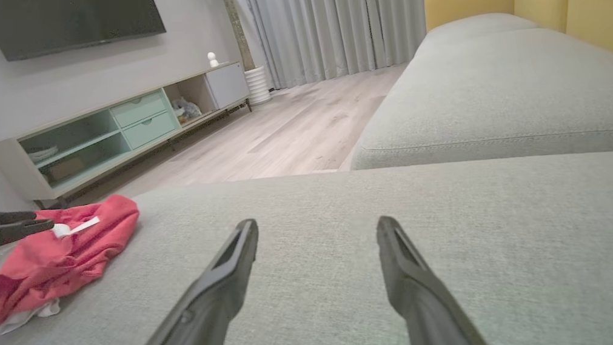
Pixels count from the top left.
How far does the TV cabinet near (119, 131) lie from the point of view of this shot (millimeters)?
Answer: Approximately 1958 millimeters.
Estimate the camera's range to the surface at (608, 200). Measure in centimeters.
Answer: Approximately 21.0 centimeters.
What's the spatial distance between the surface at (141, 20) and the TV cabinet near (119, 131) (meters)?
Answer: Approximately 1.029 meters.
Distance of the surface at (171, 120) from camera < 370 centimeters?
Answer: Yes.
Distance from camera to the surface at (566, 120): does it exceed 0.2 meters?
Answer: Yes.
